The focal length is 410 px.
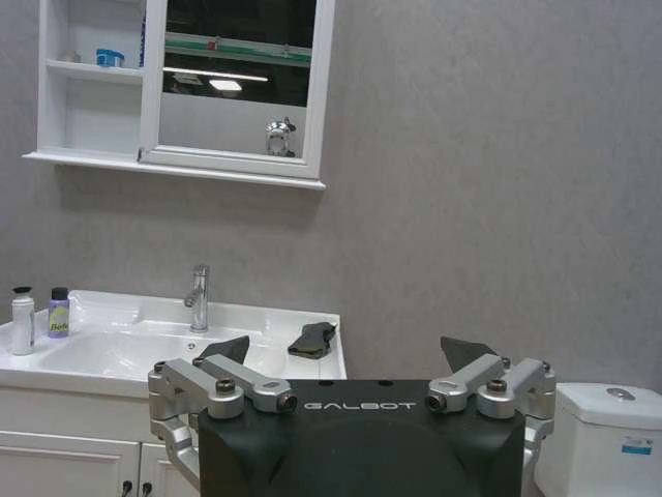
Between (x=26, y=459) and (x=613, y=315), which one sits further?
(x=613, y=315)

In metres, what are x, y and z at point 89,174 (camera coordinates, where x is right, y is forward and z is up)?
(-0.651, 1.106, 0.212)

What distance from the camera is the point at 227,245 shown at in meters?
1.140

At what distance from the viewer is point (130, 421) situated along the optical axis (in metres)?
0.756

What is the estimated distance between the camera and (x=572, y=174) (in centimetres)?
114.0

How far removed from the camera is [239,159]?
1.012 m

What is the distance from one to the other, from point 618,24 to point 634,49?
0.081 metres

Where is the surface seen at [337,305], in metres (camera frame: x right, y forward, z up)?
(0.031, 1.151, -0.154)

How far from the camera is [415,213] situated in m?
1.125

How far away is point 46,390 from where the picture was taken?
0.731 meters

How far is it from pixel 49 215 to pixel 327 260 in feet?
2.580

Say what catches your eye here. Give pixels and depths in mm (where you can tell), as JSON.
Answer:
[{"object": "black cap", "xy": [22, 290]}, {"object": "black towel", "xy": [311, 338]}, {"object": "label", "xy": [58, 314], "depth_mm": 943}]

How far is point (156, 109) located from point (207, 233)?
34.3cm

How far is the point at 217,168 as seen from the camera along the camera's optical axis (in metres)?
1.025

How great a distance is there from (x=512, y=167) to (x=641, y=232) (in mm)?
433

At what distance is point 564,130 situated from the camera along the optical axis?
44.02 inches

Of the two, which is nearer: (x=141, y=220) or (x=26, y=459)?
(x=26, y=459)

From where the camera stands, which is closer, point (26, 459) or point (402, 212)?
point (26, 459)
